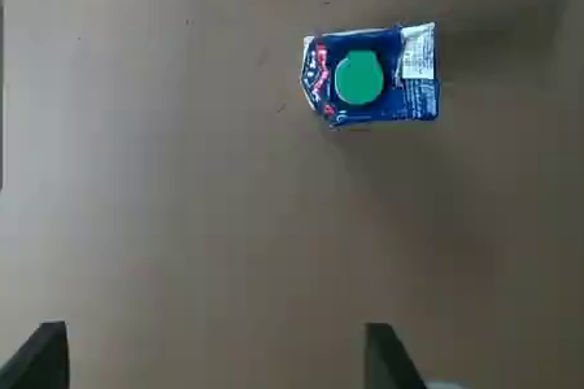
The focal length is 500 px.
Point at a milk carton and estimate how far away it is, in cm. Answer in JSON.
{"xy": [366, 77], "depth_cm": 33.6}
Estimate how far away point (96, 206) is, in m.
0.555
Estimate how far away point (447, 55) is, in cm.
51.4
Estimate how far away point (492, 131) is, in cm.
52.4
